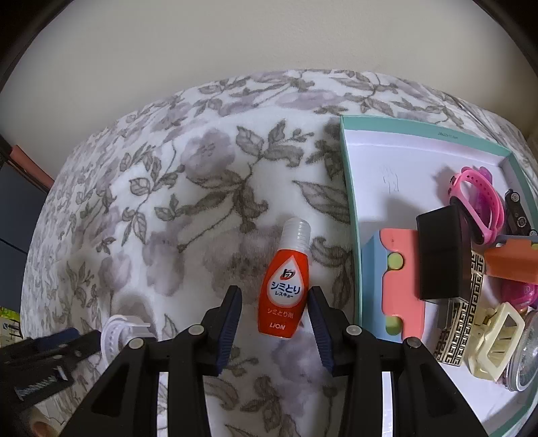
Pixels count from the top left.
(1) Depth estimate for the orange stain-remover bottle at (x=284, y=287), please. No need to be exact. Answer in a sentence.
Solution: The orange stain-remover bottle at (x=284, y=287) sits 11 centimetres from the camera.
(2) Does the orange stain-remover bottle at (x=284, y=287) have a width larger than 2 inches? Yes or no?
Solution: No
